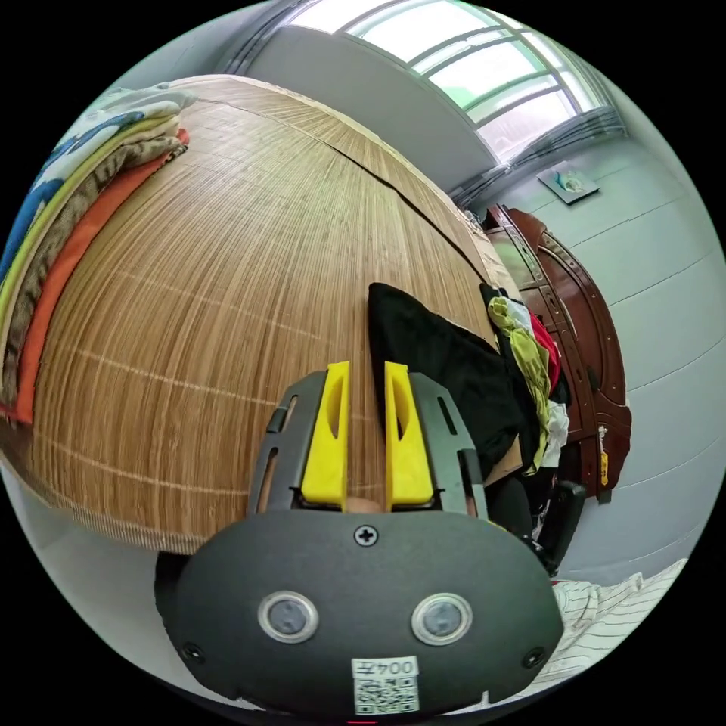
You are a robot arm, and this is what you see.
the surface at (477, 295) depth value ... 728 millimeters
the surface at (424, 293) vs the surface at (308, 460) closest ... the surface at (308, 460)
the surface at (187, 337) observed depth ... 136 millimeters
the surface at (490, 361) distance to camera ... 473 millimeters
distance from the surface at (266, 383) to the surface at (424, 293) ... 370 millimeters
